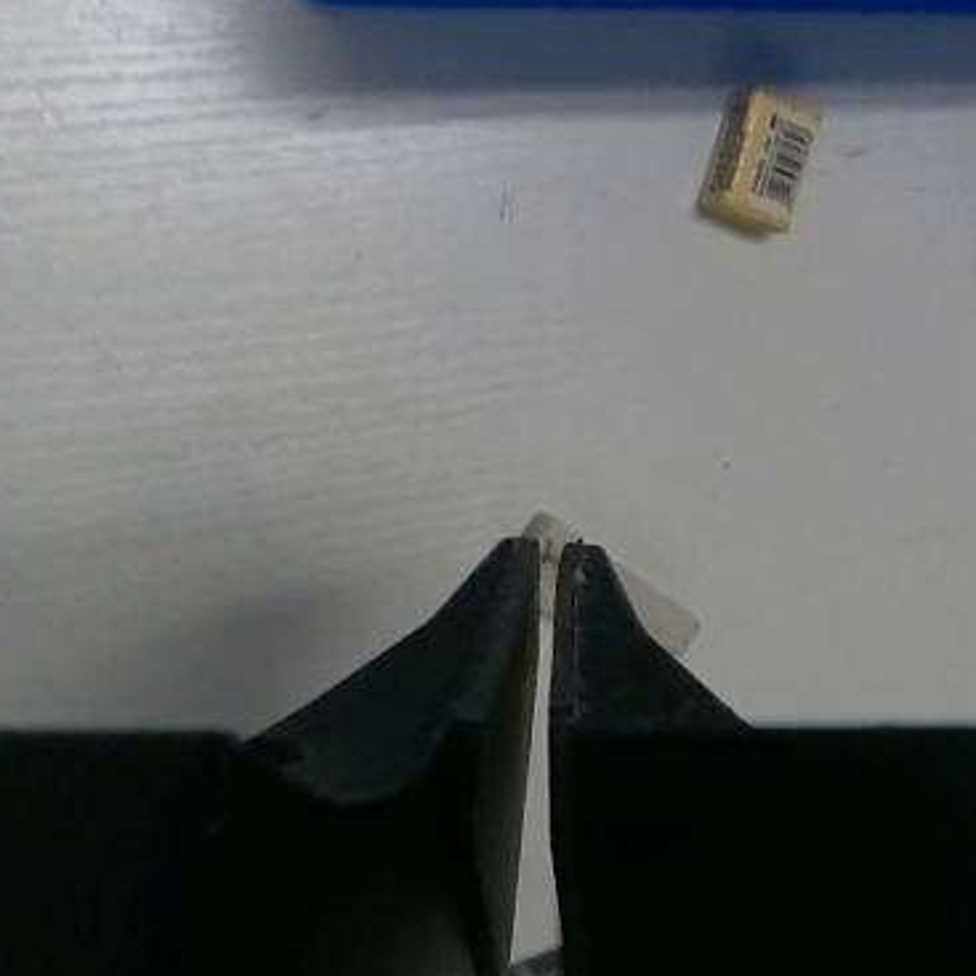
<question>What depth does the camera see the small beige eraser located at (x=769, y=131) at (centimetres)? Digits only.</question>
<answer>26.5</answer>
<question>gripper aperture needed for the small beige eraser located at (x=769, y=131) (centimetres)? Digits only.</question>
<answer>2.3</answer>
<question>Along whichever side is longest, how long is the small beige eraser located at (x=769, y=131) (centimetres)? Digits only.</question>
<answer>3.5</answer>
